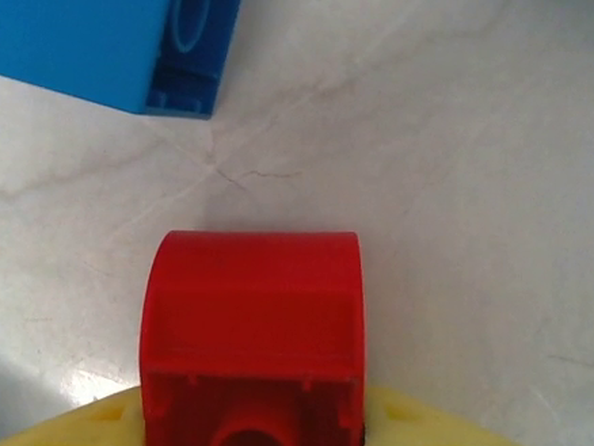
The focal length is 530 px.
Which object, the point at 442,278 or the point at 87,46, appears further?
the point at 442,278

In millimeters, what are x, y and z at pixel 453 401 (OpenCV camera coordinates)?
(27, 31, 96)

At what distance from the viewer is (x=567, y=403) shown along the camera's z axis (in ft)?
0.308

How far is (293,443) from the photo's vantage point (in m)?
0.072

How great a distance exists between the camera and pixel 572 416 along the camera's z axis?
0.309 ft

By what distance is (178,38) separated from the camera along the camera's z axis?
7.1 cm

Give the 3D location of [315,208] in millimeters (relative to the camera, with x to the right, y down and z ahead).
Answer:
(3, -3, 93)

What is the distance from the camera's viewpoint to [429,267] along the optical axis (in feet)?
0.304

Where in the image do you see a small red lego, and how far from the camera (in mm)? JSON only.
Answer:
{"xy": [251, 342], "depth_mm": 74}

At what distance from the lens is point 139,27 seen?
0.060m

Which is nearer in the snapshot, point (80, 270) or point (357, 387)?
point (357, 387)

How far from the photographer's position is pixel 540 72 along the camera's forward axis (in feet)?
0.281

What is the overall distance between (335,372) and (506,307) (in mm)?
36

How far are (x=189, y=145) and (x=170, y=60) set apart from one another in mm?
21

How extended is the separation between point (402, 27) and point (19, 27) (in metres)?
0.057

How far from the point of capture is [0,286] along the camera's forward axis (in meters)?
0.103

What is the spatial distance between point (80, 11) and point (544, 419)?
96 mm
